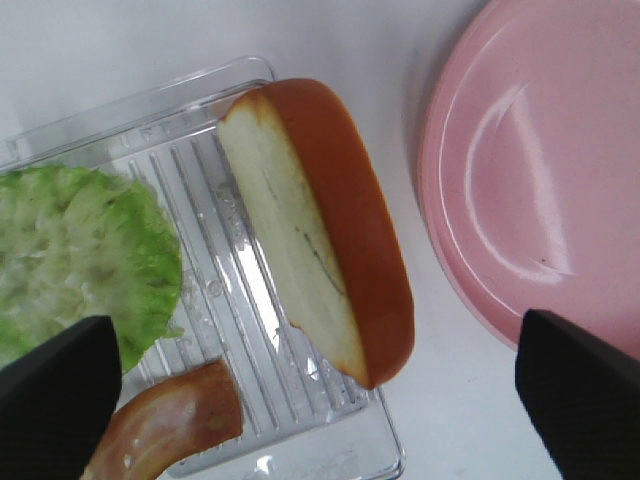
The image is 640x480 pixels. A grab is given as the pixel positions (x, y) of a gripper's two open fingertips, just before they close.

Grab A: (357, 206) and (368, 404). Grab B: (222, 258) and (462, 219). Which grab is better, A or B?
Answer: B

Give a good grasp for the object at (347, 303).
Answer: [[267, 254], [415, 210]]

